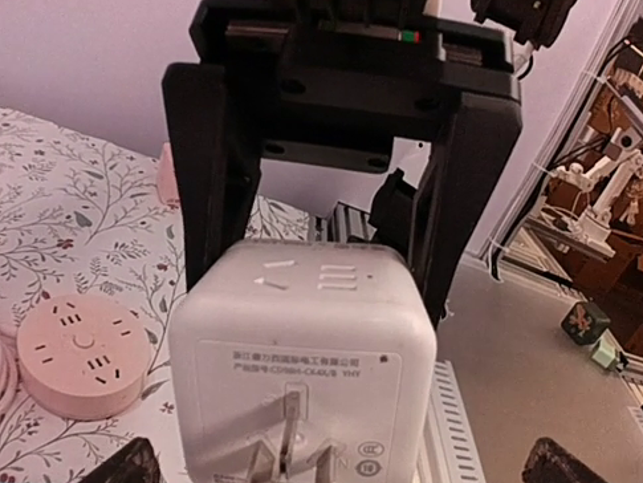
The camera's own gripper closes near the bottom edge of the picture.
With respect to the gripper tips, the lateral displacement of the small adapter at x=301, y=341 is 0.8 centimeters to the left.
In the pointing direction, the distance still to close between the jaws and the small adapter at x=301, y=341 is 0.8 centimeters.
For the fingers to point right at the small adapter at x=301, y=341, the wrist-cam view says move up.
